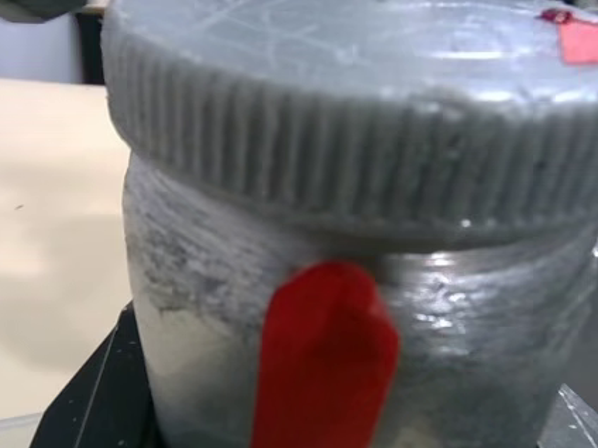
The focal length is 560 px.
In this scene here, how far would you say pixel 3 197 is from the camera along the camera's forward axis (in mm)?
375

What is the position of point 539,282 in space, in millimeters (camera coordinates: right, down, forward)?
(23, 6, 54)

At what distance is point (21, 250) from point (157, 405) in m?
0.305

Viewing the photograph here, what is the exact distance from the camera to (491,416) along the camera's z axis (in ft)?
0.177

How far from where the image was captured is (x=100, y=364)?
67mm

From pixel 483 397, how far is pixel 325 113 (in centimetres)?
3.1

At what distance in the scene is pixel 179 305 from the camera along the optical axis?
0.053 m

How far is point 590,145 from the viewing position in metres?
0.049

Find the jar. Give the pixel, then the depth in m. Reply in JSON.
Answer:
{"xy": [460, 345], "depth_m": 0.052}

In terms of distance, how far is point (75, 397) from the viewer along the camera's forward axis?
6.2 cm

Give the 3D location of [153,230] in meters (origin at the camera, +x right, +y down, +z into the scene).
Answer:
(-0.014, 0.001, 0.054)

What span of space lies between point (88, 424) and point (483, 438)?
0.042m

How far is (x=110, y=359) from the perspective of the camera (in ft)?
0.220

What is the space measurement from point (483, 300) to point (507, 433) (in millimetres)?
14

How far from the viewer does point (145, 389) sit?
0.206 ft
